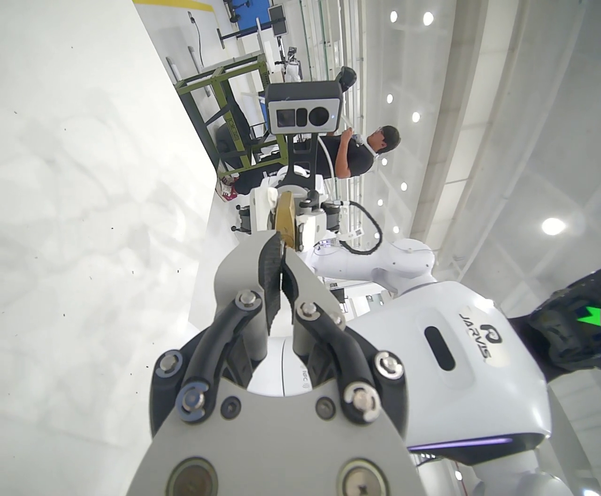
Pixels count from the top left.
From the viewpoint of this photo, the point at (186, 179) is 48 cm away.
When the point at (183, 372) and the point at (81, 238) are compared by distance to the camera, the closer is the point at (183, 372).
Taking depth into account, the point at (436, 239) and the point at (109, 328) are 572 cm apart.
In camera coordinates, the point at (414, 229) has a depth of 512 cm.
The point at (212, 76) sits 139 cm from the camera.
